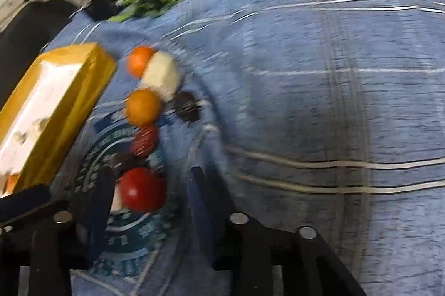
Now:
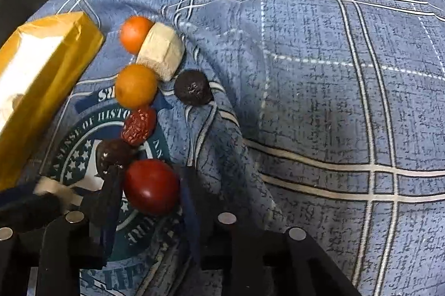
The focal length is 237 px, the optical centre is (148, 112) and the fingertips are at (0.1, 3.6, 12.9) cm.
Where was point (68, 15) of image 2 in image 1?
[82, 45]
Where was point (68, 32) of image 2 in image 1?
[85, 61]
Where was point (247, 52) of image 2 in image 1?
[232, 71]
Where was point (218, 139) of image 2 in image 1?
[207, 148]
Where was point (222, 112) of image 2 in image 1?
[208, 125]
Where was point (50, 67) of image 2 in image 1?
[71, 93]
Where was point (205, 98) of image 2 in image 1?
[198, 114]
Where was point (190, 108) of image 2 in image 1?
[187, 123]
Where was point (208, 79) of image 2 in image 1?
[197, 98]
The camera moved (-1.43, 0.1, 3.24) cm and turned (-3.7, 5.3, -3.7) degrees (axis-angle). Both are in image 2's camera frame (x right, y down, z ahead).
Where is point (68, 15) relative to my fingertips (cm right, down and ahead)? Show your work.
Same point in image 1: (82, 45)
Lens distortion: too large to triangulate
Estimated depth ≈ 25.4 cm
Right of the camera ≈ -9.5 cm
Down from the camera ≈ -11.5 cm
From the fingertips = (right, down, depth) − fingertips = (-9.5, -11.5, 25.4) − (0.1, 3.6, 12.9) = (-9.6, -15.1, 12.5) cm
Would closing now pinch that exact spot? no
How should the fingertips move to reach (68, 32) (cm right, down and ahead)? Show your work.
Same point in image 1: (85, 61)
Lens distortion: too large to triangulate
Estimated depth ≈ 21.7 cm
Right of the camera ≈ -7.9 cm
Down from the camera ≈ -7.9 cm
From the fingertips = (right, down, depth) − fingertips = (-7.9, -7.9, 21.7) − (0.1, 3.6, 12.9) = (-8.0, -11.5, 8.8) cm
Would closing now pinch that exact spot? no
